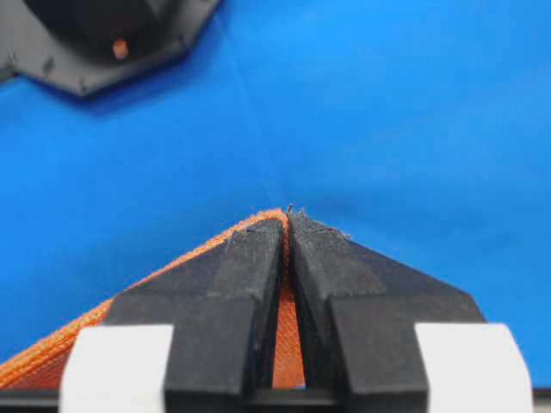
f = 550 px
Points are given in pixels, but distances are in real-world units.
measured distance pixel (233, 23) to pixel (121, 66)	9.0 centimeters
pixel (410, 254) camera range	30.1 centimeters
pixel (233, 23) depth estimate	40.4 centimeters
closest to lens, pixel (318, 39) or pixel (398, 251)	pixel (398, 251)
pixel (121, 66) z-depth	37.3 centimeters
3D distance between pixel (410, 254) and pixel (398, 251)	0.7 centimeters
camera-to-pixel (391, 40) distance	36.5 centimeters
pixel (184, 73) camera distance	39.6 centimeters
